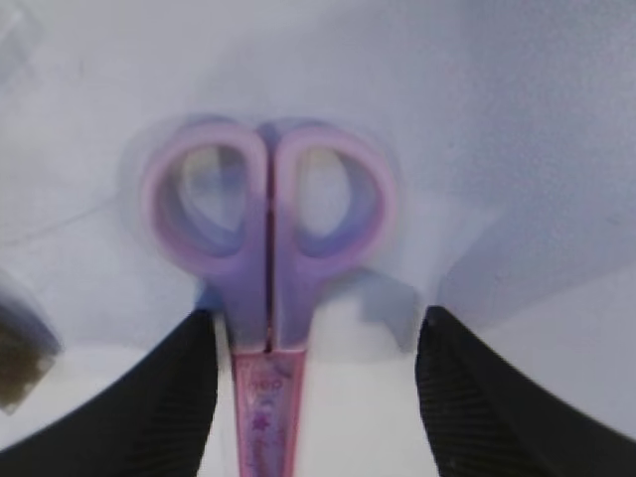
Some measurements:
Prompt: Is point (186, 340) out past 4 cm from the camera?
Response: Yes.

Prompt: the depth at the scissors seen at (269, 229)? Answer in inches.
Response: 4.2 in.

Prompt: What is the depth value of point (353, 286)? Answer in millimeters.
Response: 117 mm.

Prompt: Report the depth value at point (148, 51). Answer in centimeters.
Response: 9.2 cm.

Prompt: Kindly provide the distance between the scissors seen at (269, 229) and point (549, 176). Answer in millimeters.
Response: 62 mm.

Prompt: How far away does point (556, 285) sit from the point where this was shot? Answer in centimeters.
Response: 12.1 cm.

